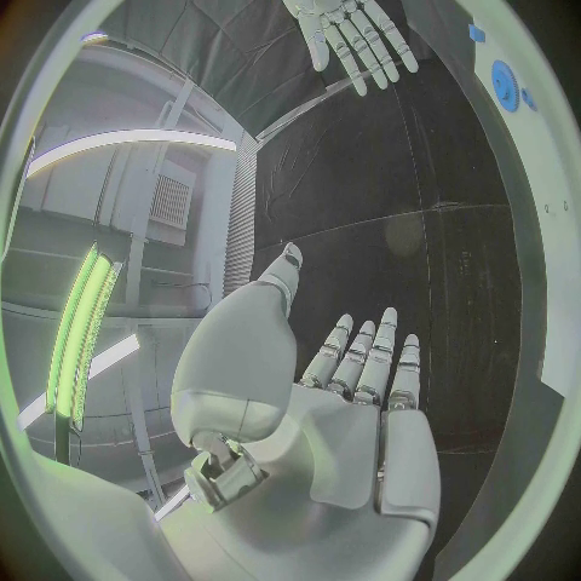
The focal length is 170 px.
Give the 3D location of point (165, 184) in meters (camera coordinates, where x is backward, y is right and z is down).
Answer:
(-1.412, -1.500, -1.021)

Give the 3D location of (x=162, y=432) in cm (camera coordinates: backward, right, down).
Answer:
(-117.6, -139.6, 119.5)

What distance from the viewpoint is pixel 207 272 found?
64.90 inches

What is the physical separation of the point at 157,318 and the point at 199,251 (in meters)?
0.782

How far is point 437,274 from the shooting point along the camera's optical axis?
0.438 metres

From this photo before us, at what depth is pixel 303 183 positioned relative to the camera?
849 millimetres

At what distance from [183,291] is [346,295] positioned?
6.162 feet

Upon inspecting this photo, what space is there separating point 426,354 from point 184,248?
2316mm

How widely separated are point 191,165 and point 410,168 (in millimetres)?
2348

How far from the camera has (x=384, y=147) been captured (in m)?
0.545

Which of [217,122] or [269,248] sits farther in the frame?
[217,122]

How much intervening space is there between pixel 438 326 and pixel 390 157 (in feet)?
1.866

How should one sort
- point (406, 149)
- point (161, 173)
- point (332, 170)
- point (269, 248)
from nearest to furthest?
1. point (406, 149)
2. point (332, 170)
3. point (269, 248)
4. point (161, 173)

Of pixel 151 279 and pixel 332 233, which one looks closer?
pixel 332 233

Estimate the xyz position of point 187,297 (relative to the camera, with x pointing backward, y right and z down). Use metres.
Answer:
(-1.759, -1.299, 0.038)

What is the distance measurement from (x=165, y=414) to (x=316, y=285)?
1.745 metres

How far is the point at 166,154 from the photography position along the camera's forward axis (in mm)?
1358

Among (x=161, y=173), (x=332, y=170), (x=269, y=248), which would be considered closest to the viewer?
(x=332, y=170)

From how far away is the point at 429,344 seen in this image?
0.451 meters

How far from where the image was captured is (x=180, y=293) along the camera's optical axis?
5.585 feet

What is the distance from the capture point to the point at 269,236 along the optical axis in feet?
3.378

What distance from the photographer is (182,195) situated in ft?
5.250

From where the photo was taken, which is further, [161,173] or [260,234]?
[161,173]
